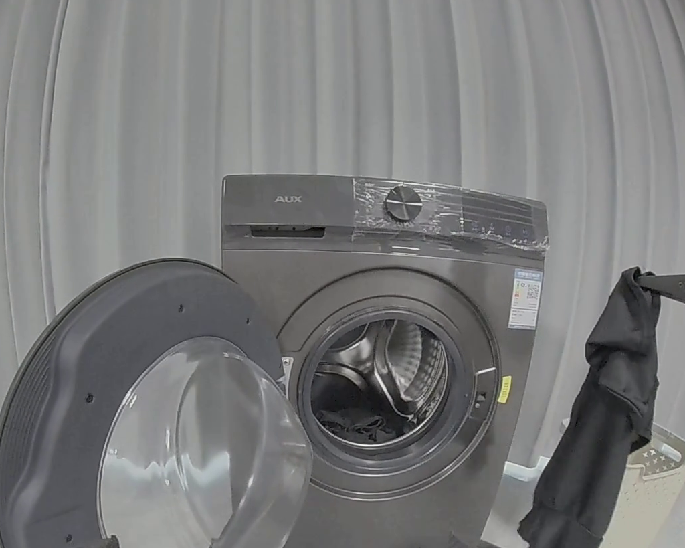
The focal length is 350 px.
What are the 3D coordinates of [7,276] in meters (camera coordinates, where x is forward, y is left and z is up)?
(0.846, 1.095, 0.064)

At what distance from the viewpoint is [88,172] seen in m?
0.888

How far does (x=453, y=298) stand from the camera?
2.063ft

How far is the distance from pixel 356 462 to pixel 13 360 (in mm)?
1220

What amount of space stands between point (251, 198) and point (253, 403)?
0.337 metres

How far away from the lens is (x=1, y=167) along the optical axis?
836mm

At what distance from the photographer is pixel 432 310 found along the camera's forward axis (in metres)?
0.628

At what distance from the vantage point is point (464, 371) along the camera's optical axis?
2.096 feet

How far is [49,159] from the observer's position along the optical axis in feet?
2.793

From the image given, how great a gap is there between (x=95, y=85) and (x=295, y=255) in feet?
2.977

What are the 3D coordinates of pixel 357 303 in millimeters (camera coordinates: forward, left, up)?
(609, -26, -50)

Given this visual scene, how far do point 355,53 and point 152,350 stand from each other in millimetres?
1165

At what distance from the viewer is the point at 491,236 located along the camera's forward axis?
617mm

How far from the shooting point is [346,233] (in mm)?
587

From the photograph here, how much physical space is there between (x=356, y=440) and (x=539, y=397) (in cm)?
81.0

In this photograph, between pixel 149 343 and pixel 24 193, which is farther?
pixel 24 193

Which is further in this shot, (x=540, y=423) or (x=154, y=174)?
(x=540, y=423)

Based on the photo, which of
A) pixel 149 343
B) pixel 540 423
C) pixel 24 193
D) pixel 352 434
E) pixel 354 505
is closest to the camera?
pixel 149 343

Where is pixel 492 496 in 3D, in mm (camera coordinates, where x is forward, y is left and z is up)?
(660, -363, -473)

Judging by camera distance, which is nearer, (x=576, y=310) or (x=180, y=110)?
(x=180, y=110)

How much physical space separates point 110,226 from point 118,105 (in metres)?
0.368

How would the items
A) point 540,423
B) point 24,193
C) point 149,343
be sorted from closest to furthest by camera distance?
point 149,343 < point 24,193 < point 540,423

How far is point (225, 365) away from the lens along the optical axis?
1.161ft
